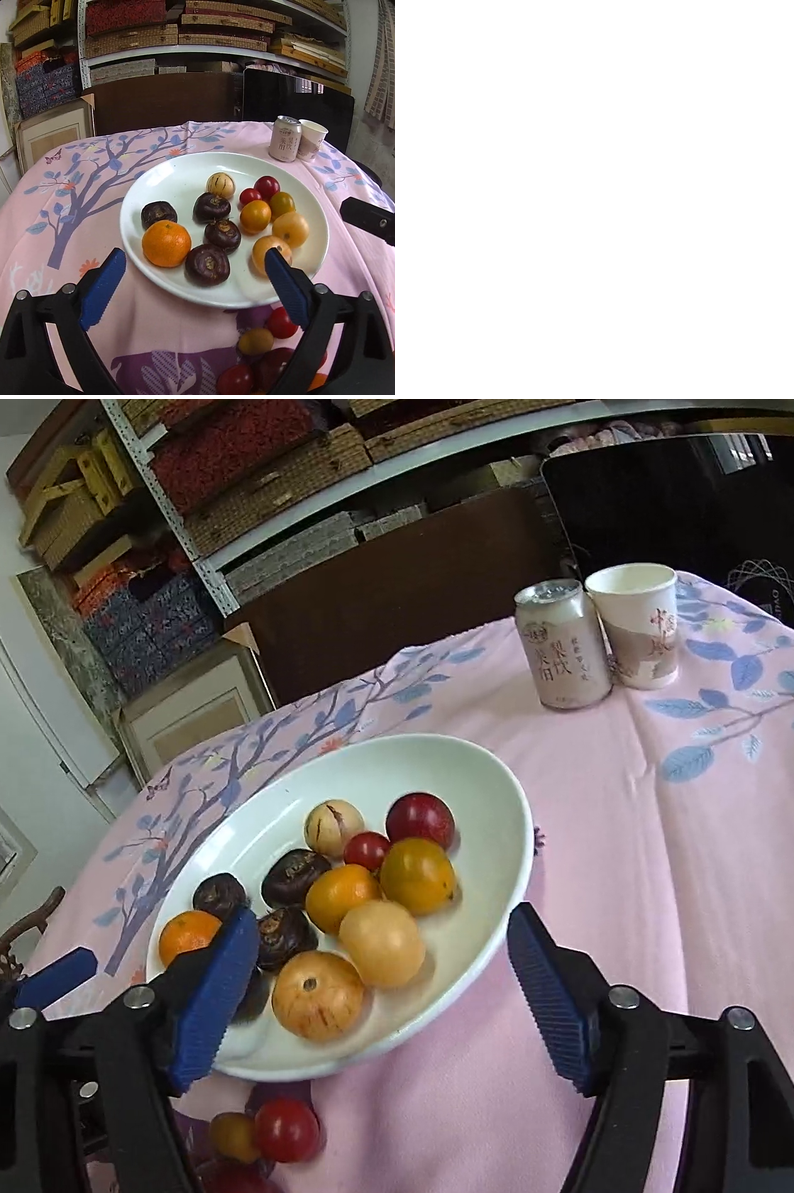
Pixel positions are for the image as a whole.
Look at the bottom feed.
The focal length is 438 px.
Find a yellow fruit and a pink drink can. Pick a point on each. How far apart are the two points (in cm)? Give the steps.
Yellow fruit: pixel (383, 943), depth ≈ 17.8 cm
Pink drink can: pixel (563, 644), depth ≈ 27.9 cm
Gap in the image plane ≈ 21.3 cm
Depth gap = 27.9 − 17.8 = 10.1 cm
Total distance = √(gap in the image plane² + depth gap²) = √(21.3² + 10.1²) = 23.6 cm
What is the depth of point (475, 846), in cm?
24.0
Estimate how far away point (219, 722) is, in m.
1.227
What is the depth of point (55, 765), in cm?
114.0
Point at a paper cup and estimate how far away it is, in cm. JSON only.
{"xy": [637, 625], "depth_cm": 25.1}
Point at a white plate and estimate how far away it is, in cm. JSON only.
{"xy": [453, 767], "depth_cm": 28.2}
